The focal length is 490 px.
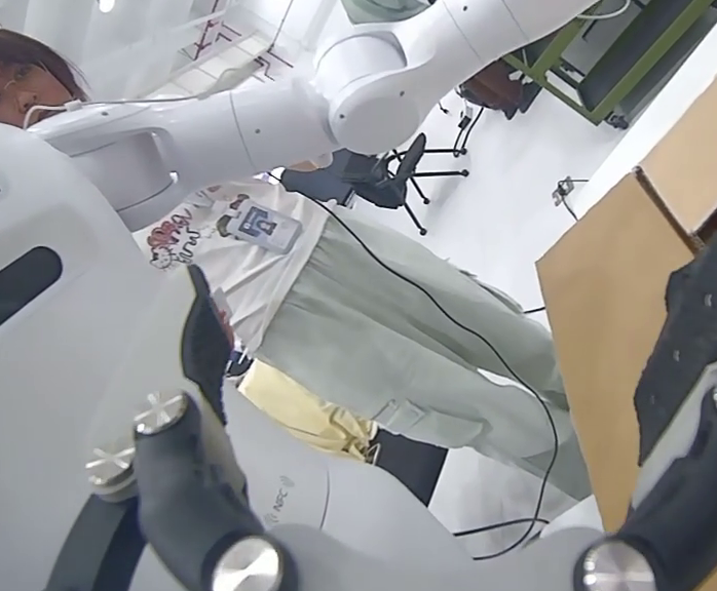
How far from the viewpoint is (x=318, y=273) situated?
0.858 m

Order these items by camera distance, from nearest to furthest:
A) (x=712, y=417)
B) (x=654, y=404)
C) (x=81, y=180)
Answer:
1. (x=712, y=417)
2. (x=654, y=404)
3. (x=81, y=180)

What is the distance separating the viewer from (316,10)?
17.372 feet

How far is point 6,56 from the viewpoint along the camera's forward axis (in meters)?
0.638

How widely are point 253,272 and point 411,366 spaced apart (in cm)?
30.9

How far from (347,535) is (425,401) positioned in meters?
0.489

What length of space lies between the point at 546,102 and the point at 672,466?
2.975 m

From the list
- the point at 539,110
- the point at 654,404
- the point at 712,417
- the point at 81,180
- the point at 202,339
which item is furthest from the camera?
the point at 539,110

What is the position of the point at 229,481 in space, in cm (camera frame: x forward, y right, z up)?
(8.4, -2.0, -2.9)

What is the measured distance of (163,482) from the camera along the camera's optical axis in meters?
0.077

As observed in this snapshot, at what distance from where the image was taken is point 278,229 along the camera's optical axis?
0.839 metres

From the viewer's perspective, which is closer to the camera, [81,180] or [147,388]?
[147,388]

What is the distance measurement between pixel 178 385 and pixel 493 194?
2.861 m

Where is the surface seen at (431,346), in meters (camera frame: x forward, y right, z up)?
(0.896, 0.127, -0.093)

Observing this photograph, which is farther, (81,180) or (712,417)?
(81,180)

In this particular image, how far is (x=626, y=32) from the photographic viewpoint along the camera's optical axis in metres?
1.708

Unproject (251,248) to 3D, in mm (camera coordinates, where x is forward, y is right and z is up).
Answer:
(848, -177, 78)

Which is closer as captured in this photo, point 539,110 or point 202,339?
point 202,339

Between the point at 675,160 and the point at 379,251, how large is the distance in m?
0.600

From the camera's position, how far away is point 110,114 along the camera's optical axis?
478 millimetres

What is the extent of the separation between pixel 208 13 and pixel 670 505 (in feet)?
21.854

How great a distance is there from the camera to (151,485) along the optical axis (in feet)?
0.256

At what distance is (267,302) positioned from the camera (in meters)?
0.838
